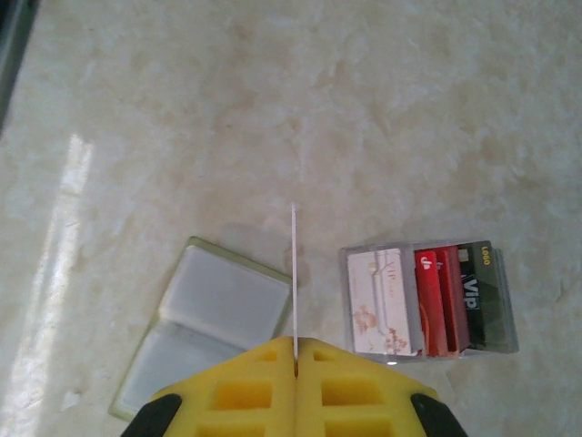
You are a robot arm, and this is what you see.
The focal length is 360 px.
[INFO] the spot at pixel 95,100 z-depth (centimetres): 33.5
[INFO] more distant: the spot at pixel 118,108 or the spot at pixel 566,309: spot at pixel 566,309
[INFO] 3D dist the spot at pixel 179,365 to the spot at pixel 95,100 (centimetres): 25.5
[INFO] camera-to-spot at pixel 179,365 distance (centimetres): 29.7
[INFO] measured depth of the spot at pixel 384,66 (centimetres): 41.3
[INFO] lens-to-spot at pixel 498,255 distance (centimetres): 30.0
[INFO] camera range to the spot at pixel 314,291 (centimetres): 34.3
